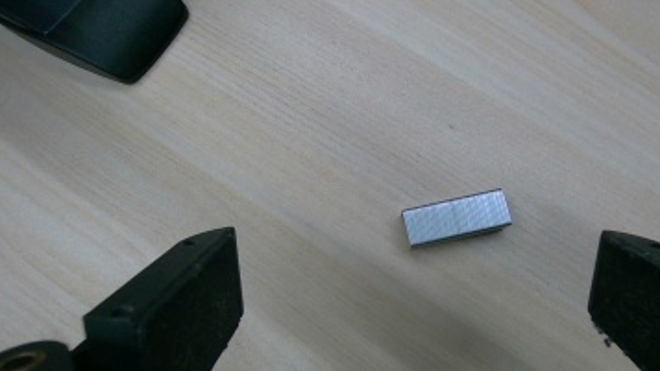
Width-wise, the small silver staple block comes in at 12 millimetres.
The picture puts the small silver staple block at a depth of 130 millimetres.
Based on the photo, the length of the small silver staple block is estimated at 34 millimetres.
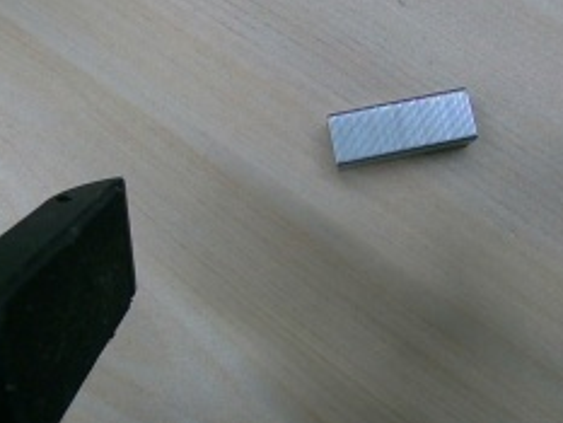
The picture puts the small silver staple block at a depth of 124 millimetres.
